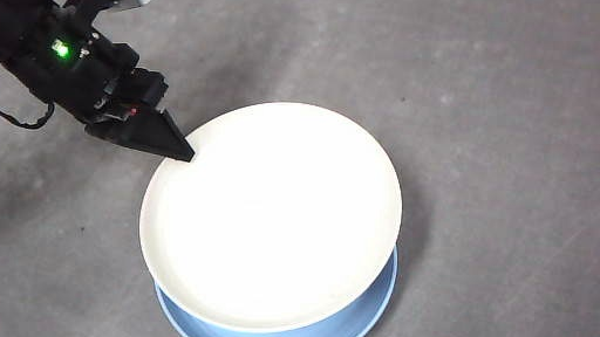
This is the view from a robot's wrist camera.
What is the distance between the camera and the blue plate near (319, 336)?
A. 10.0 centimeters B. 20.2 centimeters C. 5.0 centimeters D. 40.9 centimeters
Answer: D
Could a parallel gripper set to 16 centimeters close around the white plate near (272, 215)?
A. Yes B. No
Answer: B
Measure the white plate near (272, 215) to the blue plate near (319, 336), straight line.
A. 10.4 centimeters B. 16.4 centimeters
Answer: A
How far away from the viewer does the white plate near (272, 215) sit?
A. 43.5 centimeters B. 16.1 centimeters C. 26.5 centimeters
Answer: A
